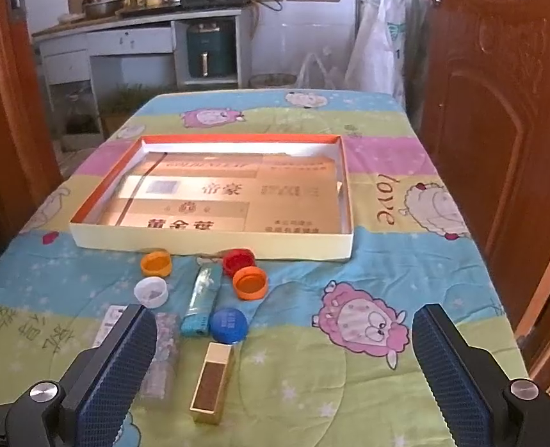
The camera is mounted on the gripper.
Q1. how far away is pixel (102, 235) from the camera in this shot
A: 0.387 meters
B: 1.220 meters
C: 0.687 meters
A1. A

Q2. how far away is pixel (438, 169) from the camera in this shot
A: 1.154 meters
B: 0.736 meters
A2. A

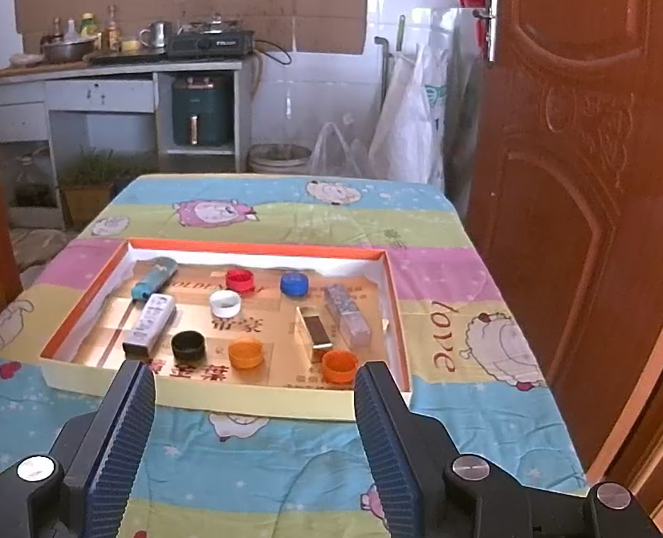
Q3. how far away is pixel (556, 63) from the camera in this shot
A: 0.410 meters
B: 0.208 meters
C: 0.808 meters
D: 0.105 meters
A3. C

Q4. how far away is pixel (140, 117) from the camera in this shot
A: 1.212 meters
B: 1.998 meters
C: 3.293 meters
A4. B

